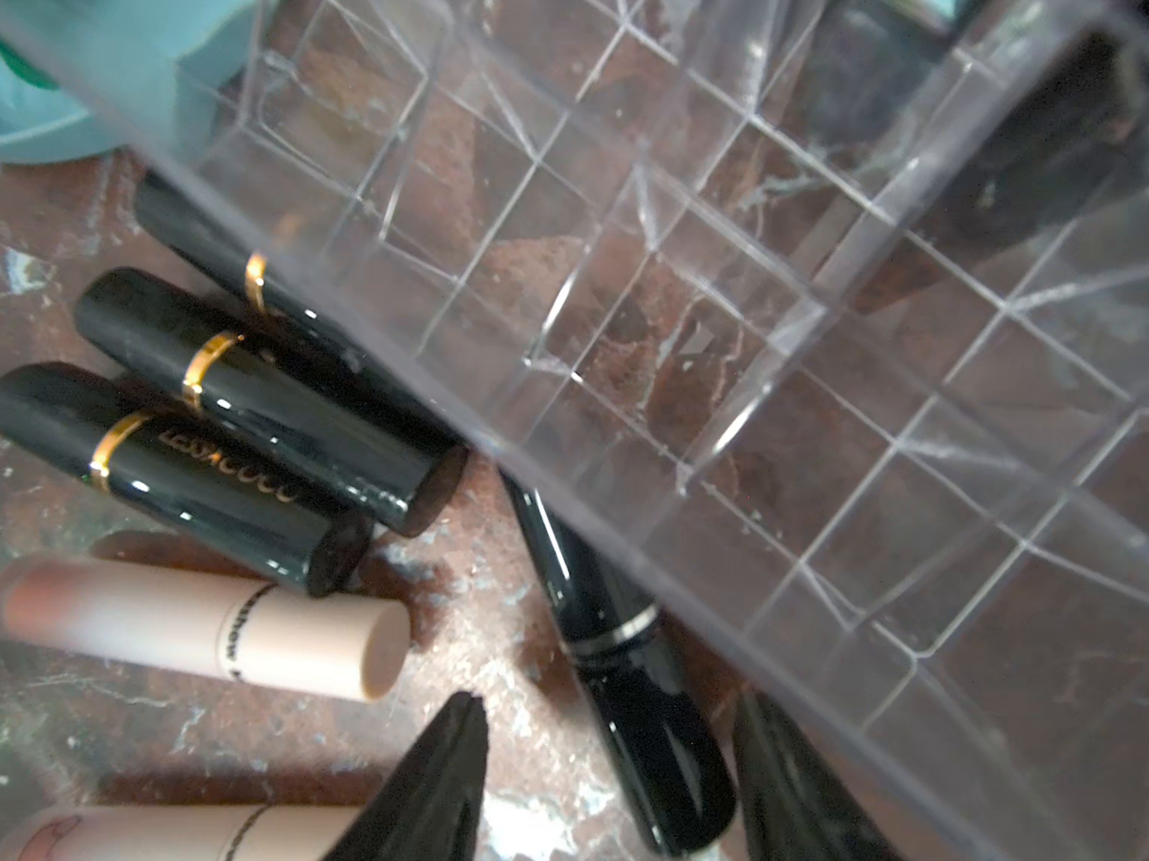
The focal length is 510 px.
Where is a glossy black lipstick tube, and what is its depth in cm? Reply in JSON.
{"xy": [661, 743], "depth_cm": 8.7}
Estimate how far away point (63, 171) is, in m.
0.121
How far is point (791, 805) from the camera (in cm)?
7.3
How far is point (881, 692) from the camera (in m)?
0.099
